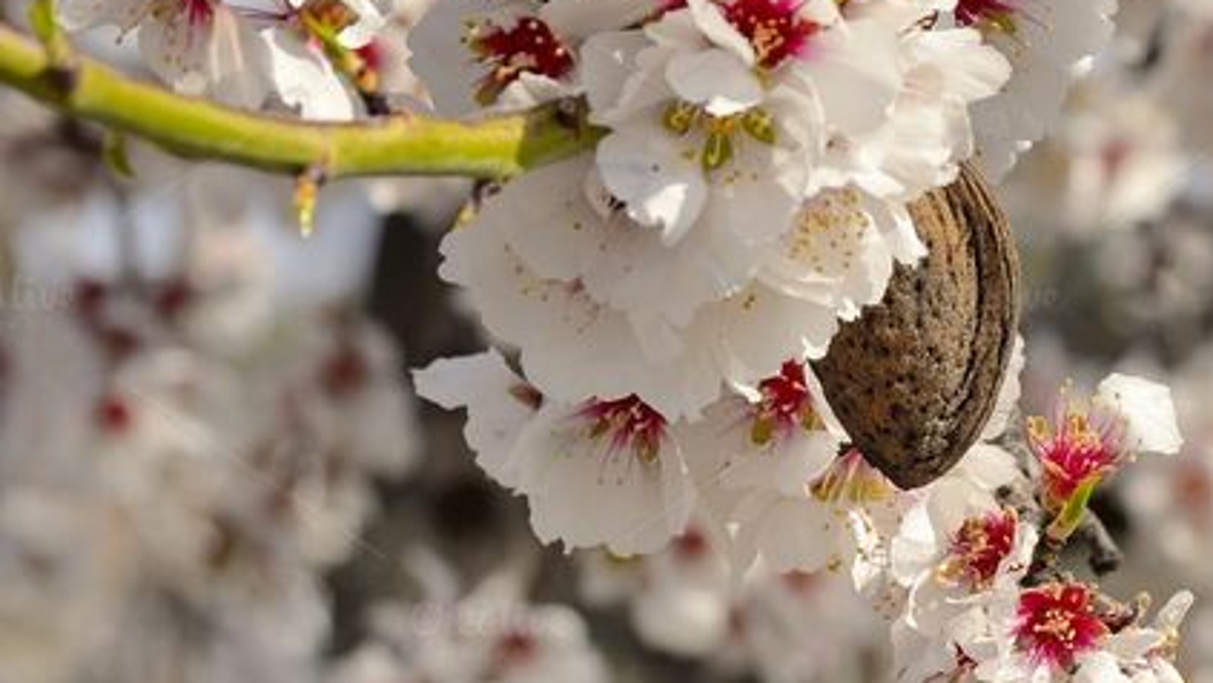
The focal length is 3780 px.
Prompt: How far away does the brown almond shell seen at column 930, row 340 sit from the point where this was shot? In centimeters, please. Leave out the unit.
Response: 41

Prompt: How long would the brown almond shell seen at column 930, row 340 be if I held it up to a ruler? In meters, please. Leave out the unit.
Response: 0.03

